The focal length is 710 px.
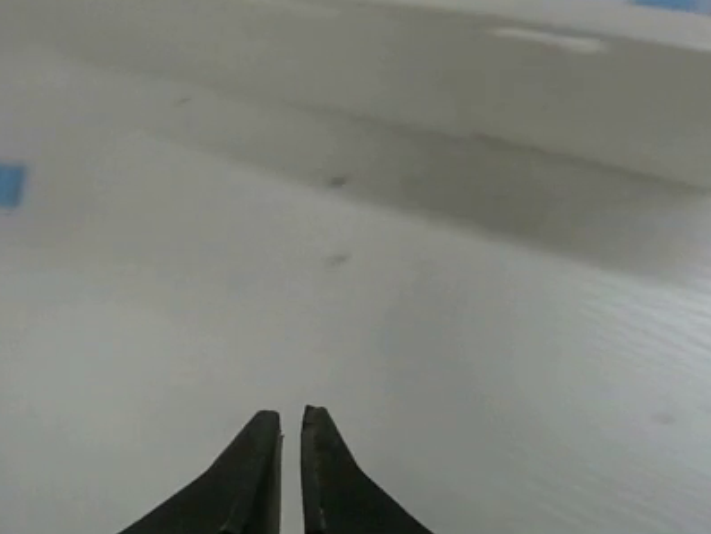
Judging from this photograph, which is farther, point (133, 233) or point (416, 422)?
point (133, 233)

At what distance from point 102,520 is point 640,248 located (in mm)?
197

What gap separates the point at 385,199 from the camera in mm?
234

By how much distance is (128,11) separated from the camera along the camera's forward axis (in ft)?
0.707

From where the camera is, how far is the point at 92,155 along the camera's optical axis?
268 mm

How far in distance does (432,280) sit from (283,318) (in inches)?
1.99

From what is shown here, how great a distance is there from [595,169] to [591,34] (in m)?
0.090

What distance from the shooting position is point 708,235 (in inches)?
8.16

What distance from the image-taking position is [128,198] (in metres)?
0.260

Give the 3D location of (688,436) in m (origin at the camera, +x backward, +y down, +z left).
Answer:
(-0.197, 0.047, -0.093)

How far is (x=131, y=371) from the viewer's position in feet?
0.804

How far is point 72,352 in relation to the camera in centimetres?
25.3

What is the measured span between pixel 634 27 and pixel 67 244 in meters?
0.209

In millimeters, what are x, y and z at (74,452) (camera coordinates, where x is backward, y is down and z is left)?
(-245, 67, 101)

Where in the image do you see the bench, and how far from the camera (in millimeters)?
[547, 436], 206 millimeters

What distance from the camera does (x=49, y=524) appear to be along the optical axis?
24.2 centimetres

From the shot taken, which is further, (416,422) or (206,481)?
(416,422)

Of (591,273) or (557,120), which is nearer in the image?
(557,120)
